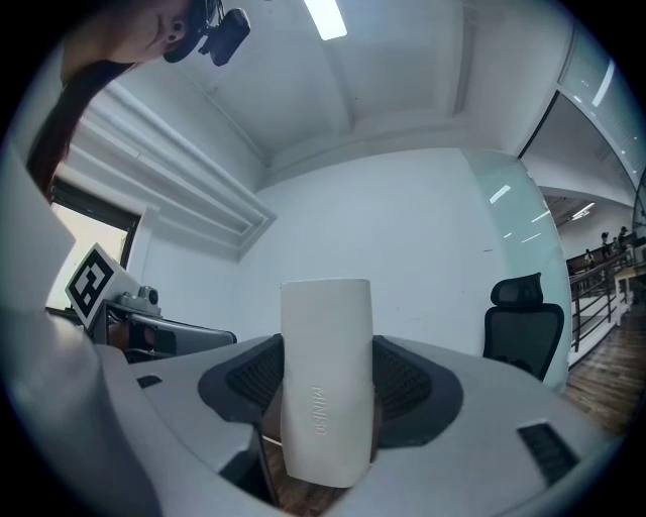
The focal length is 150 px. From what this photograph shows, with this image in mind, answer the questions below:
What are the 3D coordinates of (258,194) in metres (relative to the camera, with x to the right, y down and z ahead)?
(-0.918, -0.915, 1.940)

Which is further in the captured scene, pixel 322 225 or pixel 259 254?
pixel 259 254

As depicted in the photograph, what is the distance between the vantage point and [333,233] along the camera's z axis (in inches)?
54.40

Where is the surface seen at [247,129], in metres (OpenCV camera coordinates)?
(-1.200, -2.030, 1.807)

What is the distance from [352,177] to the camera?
1.483 m

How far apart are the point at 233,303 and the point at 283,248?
0.895 metres

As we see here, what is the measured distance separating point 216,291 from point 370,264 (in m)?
1.584

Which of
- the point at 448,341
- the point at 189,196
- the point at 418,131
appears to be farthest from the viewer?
the point at 418,131

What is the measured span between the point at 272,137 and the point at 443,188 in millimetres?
2525

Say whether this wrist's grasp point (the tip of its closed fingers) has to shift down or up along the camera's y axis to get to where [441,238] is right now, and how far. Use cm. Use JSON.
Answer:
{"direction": "up", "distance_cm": 22.6}

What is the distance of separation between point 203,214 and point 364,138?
7.493 ft

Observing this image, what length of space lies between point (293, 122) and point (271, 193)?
123.8 cm

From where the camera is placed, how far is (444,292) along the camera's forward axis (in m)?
0.961

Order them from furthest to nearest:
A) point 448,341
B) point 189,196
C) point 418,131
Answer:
point 418,131
point 189,196
point 448,341

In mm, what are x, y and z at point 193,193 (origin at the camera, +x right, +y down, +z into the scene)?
(-1317, -669, 1182)

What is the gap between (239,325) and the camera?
1511mm

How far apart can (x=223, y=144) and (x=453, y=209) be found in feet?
9.182

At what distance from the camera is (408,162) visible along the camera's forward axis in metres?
1.319

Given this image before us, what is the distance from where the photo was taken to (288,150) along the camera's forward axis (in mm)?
2239

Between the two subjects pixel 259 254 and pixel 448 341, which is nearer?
pixel 448 341

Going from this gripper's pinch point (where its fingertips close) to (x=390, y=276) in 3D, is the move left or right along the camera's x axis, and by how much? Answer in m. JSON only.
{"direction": "right", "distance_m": 0.510}

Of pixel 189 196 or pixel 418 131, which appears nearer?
pixel 189 196

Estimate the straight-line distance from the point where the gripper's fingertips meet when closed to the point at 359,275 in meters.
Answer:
1.141

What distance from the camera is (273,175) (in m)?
2.196

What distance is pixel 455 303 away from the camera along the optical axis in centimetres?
91.2

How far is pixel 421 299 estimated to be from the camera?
3.307 ft

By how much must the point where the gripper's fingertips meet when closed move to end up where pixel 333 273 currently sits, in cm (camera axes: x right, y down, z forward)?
(8.0, 5.7, 118.0)
